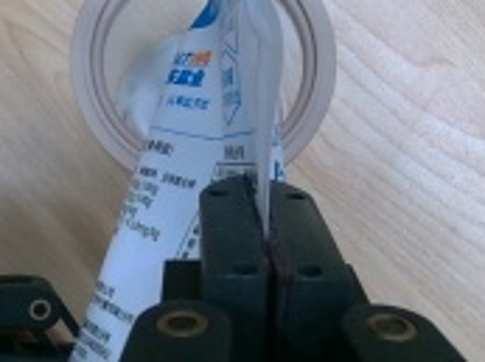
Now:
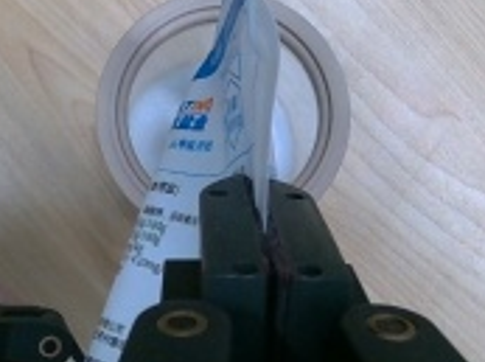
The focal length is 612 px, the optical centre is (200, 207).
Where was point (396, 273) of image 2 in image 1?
[399, 229]
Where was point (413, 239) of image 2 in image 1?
[414, 193]
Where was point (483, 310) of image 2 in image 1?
out of view
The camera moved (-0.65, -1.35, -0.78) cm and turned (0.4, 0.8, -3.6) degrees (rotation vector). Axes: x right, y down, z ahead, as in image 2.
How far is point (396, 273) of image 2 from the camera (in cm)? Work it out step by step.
Match in image 1: (399, 229)
Lens distortion: small
Corrected for the turn = (399, 229) rotated by (-0.4, -0.8, 3.6) degrees = (388, 245)
Disparity in y = 245 − 273 = -28 px
Pixels from centre = 245 − 207 = 38 px
Depth = (focal length × move down − pixels from centre × move ahead) ÷ disparity = (612 × (-1.35) − 38 × (-0.78)) ÷ (-28) = (-826.2 − (-29.64)) ÷ (-28) = -796.56 ÷ (-28) = 28.4 cm
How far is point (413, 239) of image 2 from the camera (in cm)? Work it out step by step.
Match in image 1: (414, 193)
Lens distortion: small
Corrected for the turn = (414, 193) rotated by (-0.4, -0.8, 3.6) degrees = (405, 210)
Disparity in y = 210 − 239 = -29 px
Pixels from centre = 210 − 207 = 3 px
Depth = (focal length × move down − pixels from centre × move ahead) ÷ disparity = (612 × (-1.35) − 3 × (-0.78)) ÷ (-29) = (-826.2 − (-2.34)) ÷ (-29) = -823.86 ÷ (-29) = 28.4 cm
